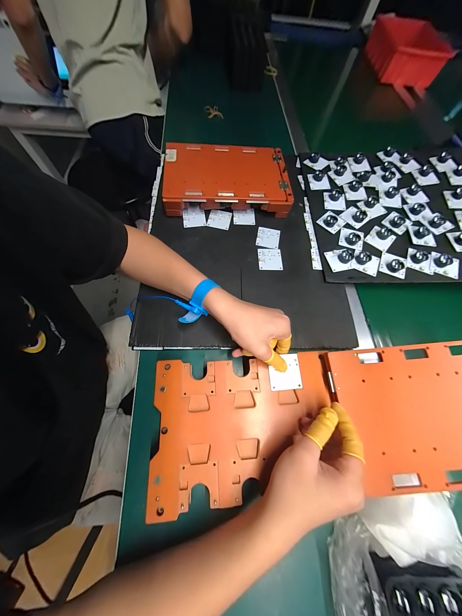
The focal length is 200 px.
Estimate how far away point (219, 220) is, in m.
0.41
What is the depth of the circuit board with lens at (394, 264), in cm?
36.8
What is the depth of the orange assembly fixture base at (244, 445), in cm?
25.2
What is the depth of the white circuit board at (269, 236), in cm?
40.0
